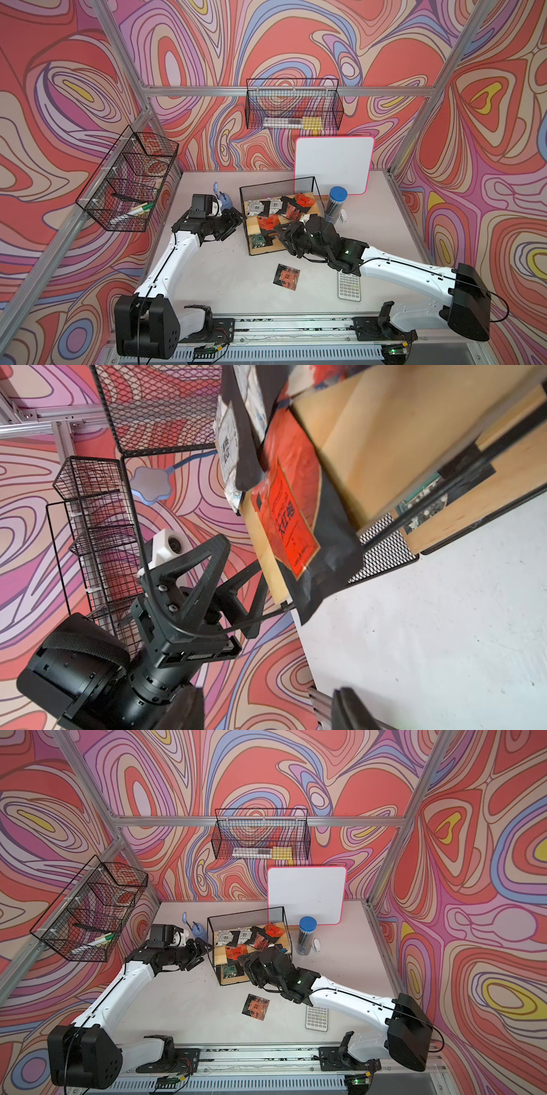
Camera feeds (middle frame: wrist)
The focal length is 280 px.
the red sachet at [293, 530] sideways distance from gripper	0.9 cm right
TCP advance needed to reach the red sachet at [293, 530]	7.6 cm
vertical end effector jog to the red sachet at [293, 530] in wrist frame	2.8 cm up
